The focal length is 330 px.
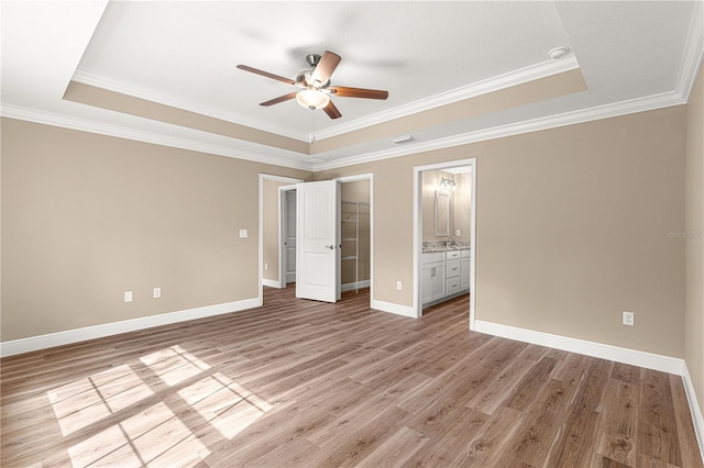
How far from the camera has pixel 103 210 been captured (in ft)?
12.6

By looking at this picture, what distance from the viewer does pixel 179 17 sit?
91.6 inches

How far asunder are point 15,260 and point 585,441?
5.11 meters

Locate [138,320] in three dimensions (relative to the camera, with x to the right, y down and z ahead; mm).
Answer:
(-2669, 1077, 4094)

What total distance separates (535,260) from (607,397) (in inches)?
59.8

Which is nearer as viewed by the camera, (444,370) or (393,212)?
(444,370)

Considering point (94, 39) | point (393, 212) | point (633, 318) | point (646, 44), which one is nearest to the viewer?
point (646, 44)

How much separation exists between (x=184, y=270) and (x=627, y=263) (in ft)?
16.9

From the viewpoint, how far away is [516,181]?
383 cm

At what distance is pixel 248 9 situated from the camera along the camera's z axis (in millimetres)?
2248

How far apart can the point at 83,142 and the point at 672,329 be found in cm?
623

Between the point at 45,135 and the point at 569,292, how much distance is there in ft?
19.0

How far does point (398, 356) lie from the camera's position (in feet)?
10.9

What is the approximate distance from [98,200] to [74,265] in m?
0.77

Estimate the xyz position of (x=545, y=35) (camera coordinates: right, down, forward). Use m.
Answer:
(1.46, -1.50, 2.48)

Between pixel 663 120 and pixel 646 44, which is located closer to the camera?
pixel 646 44

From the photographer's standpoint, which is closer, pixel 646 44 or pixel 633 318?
pixel 646 44

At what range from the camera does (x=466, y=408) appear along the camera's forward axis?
236 centimetres

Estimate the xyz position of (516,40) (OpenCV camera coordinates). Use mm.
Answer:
(1278, -1509, 2551)

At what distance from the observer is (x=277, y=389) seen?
262cm

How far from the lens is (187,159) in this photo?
4.53 metres

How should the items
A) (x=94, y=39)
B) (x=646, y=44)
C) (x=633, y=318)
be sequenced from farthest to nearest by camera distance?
1. (x=633, y=318)
2. (x=94, y=39)
3. (x=646, y=44)

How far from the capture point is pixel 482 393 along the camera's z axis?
2564mm
